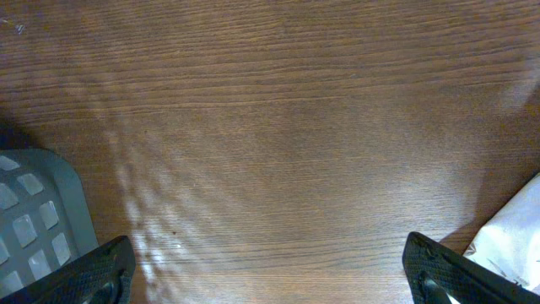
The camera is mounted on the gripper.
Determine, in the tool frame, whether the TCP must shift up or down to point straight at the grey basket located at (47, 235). Down
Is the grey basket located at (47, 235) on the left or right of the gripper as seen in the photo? Left
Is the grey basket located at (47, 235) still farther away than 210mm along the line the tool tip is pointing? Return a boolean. False
